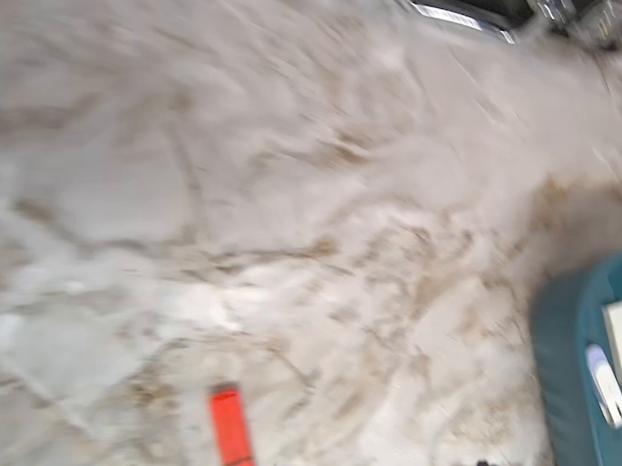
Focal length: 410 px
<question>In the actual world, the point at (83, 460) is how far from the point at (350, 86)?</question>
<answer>Best guess: 26.1cm.</answer>
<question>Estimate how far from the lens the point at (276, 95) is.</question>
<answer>It's roughly 27.9cm from the lens.</answer>
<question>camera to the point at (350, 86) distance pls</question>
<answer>Its depth is about 28.5cm.</answer>
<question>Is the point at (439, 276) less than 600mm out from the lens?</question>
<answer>Yes</answer>
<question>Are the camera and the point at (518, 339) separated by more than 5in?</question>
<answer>Yes</answer>
